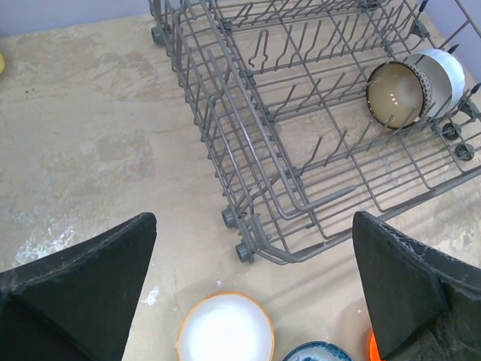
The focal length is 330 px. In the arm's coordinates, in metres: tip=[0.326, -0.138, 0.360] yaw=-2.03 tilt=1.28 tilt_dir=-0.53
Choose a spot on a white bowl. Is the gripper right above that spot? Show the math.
White bowl: pixel (227, 330)
Where the gripper would land: (202, 286)
Offset right in the picture: about 0.034 m
Offset up in the picture: about -0.055 m
Picture right, in the arm's axes = (cos(yaw), sin(yaw)) = (cos(-2.03), sin(-2.03)) = (-0.443, -0.896)
Picture up, in the arm's axes = (-sin(yaw), cos(yaw)) = (0.896, -0.443)
Move = offset right * picture right + offset up * picture up = 0.034 * (-0.443, -0.896) + (-0.055) * (0.896, -0.443) = (-0.064, -0.006) m
New position = tip + move = (0.326, -0.138) + (-0.064, -0.006) = (0.262, -0.144) m
Length of the move = sqrt((-0.064)^2 + (-0.006)^2) = 0.064 m
Lined up (within 0.02 m)? 0.064 >= 0.02, so no
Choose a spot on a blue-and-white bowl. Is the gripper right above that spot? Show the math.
Blue-and-white bowl: pixel (315, 352)
Where the gripper would land: (202, 286)
Offset right in the picture: about 0.148 m
Offset up in the picture: about -0.081 m
Picture right, in the arm's axes = (cos(yaw), sin(yaw)) = (cos(-2.03), sin(-2.03)) = (-0.443, -0.896)
Picture up, in the arm's axes = (-sin(yaw), cos(yaw)) = (0.896, -0.443)
Move = offset right * picture right + offset up * picture up = 0.148 * (-0.443, -0.896) + (-0.081) * (0.896, -0.443) = (-0.138, -0.097) m
New position = tip + move = (0.326, -0.138) + (-0.138, -0.097) = (0.188, -0.235) m
Length of the move = sqrt((-0.138)^2 + (-0.097)^2) = 0.169 m
Lined up (within 0.02 m)? 0.169 >= 0.02, so no
